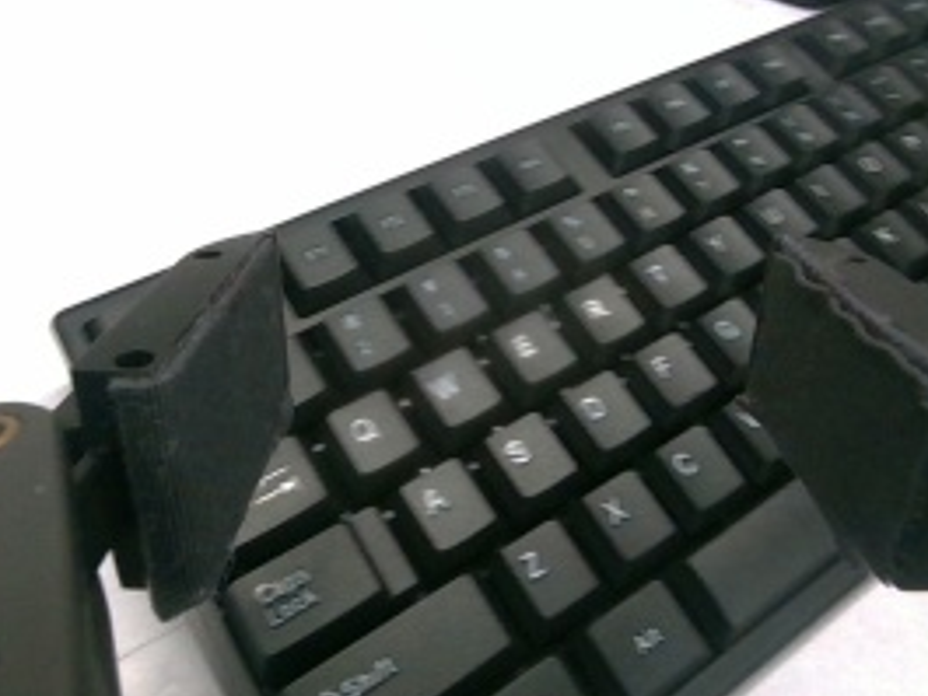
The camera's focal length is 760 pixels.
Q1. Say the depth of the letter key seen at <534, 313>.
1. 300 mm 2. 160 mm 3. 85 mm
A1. 2.

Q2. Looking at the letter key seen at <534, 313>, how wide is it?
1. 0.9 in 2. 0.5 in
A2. 2.

